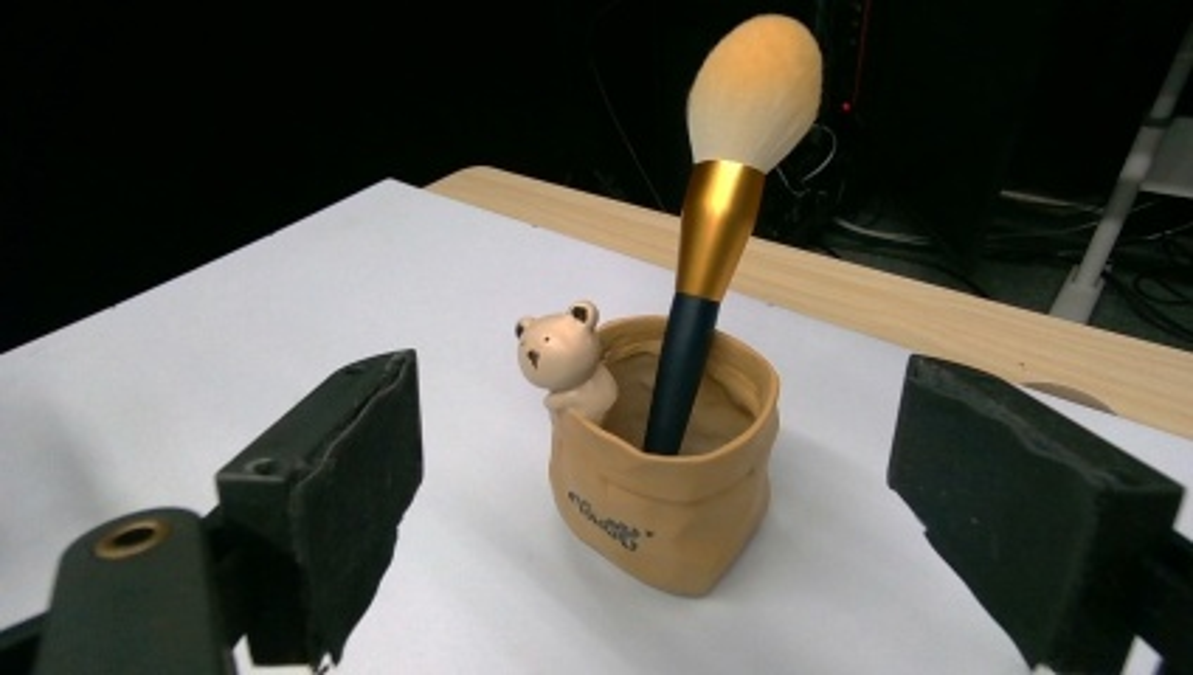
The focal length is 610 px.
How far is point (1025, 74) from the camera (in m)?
1.078
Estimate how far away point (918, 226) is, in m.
1.697
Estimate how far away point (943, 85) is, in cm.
129.9
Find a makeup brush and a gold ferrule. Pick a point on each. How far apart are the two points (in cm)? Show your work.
Makeup brush: at (755, 88), depth ≈ 18.3 cm
Gold ferrule: at (721, 201), depth ≈ 19.3 cm
Offset across the image ≈ 3.3 cm
Depth offset = 19.3 - 18.3 = 1.0 cm
Total distance = √(offset across the image² + depth offset²) = √(3.3² + 1.0²) = 3.4 cm
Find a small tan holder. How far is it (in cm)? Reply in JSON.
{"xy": [665, 513], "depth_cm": 19.5}
